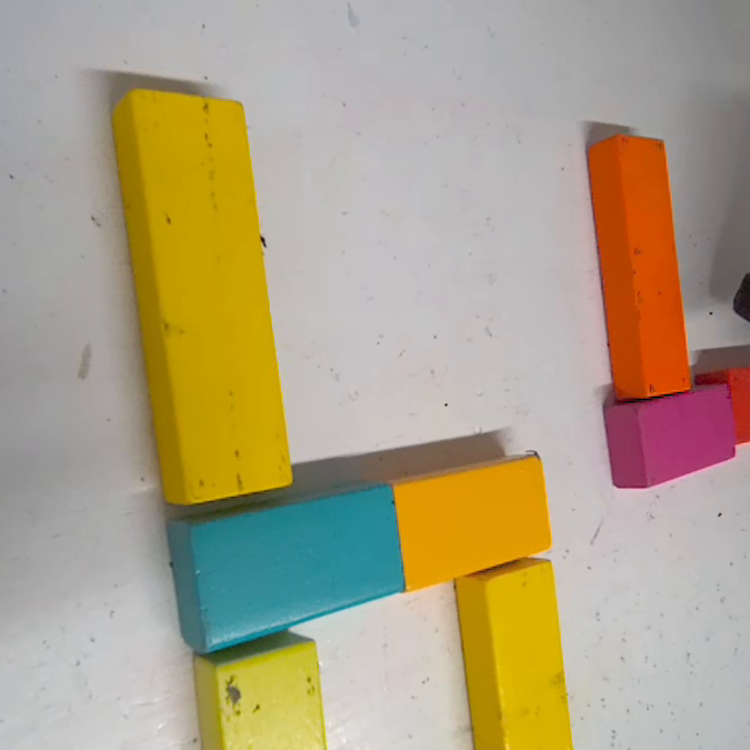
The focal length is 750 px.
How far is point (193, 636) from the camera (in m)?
0.18
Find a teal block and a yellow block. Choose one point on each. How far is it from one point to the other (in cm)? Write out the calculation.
Teal block: at (270, 567), depth ≈ 18.4 cm
Yellow block: at (181, 136), depth ≈ 17.6 cm
Gap across the image ≈ 9.8 cm
Depth gap = 18.4 − 17.6 = 0.8 cm
Total distance = √(gap across the image² + depth gap²) = √(9.8² + 0.8²) = 9.8 cm
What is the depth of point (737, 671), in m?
0.32
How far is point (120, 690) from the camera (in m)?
0.18
